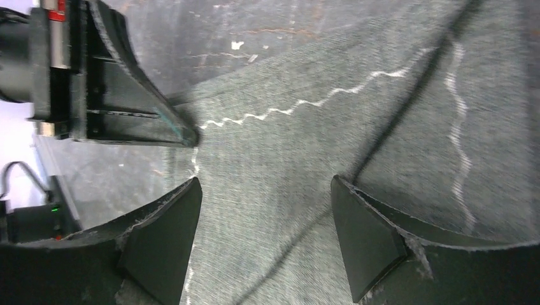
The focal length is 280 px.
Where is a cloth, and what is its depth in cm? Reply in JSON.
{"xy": [417, 75], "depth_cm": 13.0}
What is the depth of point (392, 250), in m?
0.076
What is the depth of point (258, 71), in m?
0.196
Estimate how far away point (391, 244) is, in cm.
7.6
